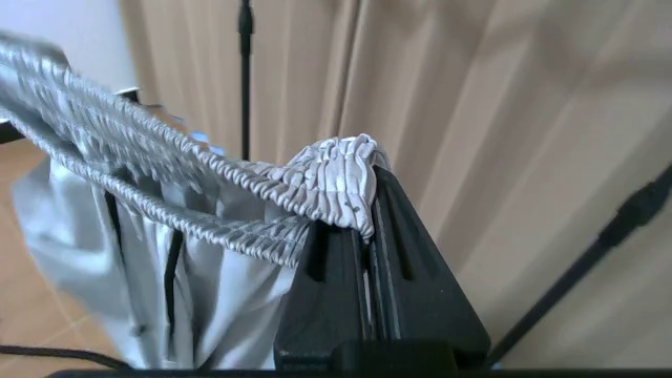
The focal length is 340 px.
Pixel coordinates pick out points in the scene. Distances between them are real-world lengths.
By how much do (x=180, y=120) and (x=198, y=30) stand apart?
56.2cm

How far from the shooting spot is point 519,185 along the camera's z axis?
2.410ft

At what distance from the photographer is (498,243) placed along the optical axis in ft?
2.679

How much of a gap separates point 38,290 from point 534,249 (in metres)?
1.377

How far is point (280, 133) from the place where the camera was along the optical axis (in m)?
1.136

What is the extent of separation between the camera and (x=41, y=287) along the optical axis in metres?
1.039

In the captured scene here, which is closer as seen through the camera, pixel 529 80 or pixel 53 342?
pixel 529 80

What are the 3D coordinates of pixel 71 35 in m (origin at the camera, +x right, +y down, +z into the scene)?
(-1.175, -0.694, 1.506)

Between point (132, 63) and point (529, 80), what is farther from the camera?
point (132, 63)

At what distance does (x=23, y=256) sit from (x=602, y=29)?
63.86 inches

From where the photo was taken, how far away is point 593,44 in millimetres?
543

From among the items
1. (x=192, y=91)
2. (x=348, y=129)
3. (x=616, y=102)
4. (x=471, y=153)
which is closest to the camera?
(x=616, y=102)

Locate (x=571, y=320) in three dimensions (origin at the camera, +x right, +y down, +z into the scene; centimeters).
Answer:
(53.6, 29.6, 76.6)

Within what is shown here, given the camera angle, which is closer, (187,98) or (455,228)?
(455,228)

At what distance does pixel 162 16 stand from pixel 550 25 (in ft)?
4.087

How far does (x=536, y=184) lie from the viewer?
0.698 m

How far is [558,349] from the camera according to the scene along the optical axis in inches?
32.26

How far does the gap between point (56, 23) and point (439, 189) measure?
1.726m

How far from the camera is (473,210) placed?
0.822 m

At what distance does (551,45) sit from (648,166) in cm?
24.9

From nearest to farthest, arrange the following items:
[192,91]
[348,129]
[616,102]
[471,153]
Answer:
[616,102] → [471,153] → [348,129] → [192,91]

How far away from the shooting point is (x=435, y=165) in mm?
845

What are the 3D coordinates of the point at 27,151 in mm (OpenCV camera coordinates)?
(-1338, -168, 1469)
